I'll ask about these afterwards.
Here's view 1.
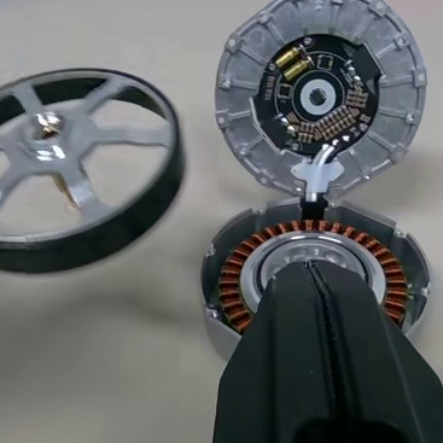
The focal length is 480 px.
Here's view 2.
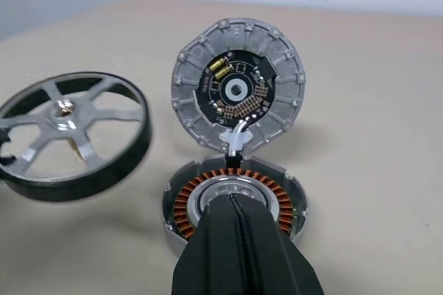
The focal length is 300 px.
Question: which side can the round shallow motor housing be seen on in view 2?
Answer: left

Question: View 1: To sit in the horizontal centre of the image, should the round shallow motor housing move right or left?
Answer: right

